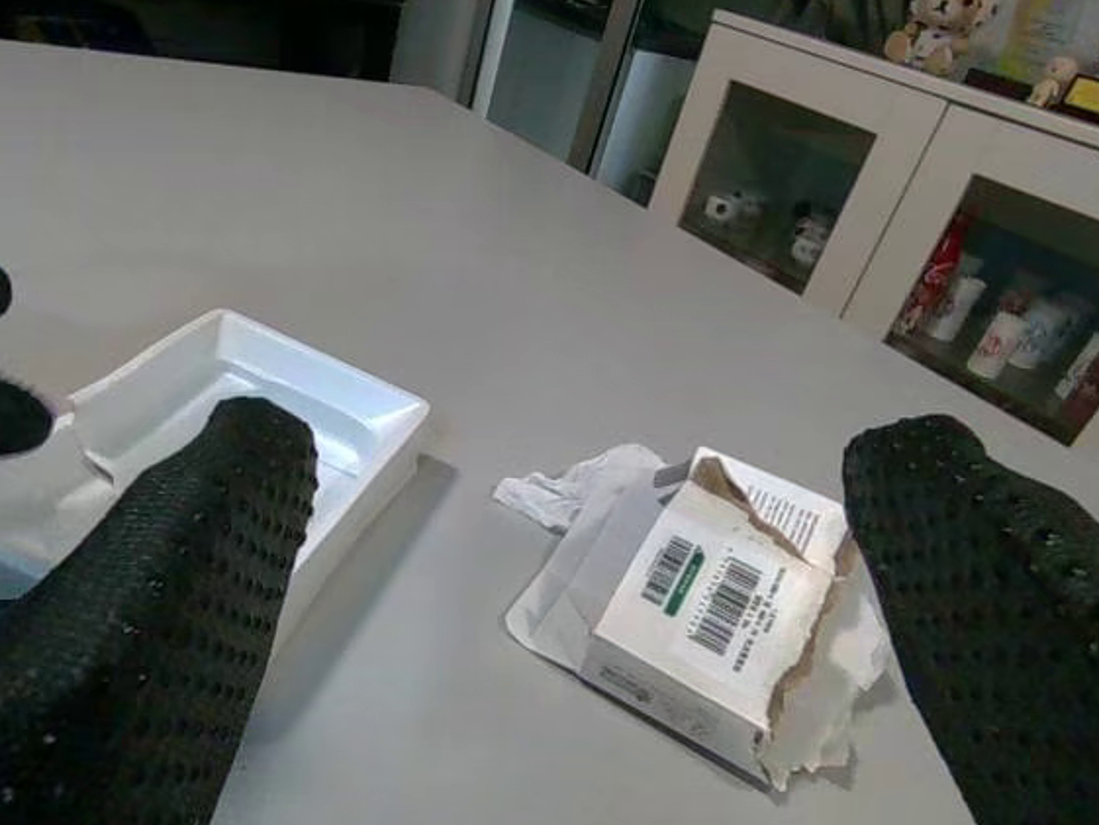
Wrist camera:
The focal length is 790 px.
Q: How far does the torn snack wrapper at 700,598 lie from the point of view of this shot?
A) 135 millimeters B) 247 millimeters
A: B)
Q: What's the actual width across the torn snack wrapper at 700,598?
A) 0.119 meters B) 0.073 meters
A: A)
